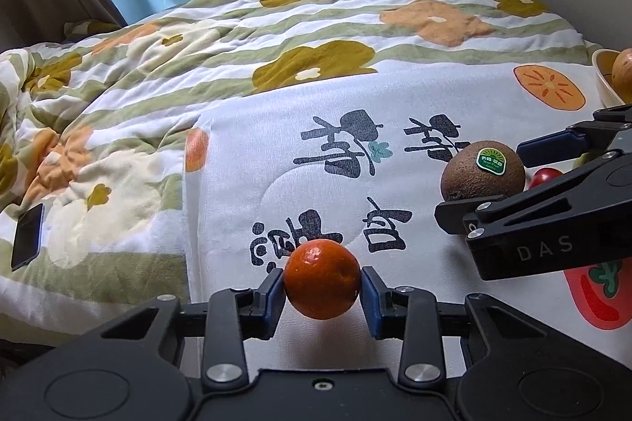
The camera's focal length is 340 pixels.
<question>The orange seen at (320, 276): how wide?</question>
<answer>32 millimeters</answer>
<question>please estimate depth for the orange seen at (320, 276)</question>
<answer>133 millimeters</answer>
